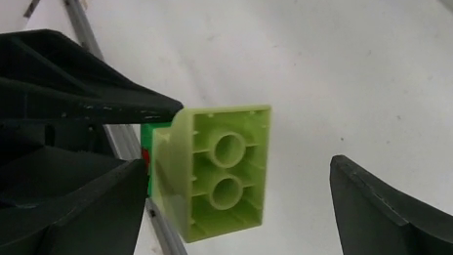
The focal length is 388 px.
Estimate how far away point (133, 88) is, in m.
0.18
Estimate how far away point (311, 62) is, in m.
0.34
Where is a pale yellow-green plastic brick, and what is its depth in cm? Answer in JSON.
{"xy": [216, 172], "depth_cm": 14.0}
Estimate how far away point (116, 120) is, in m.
0.16
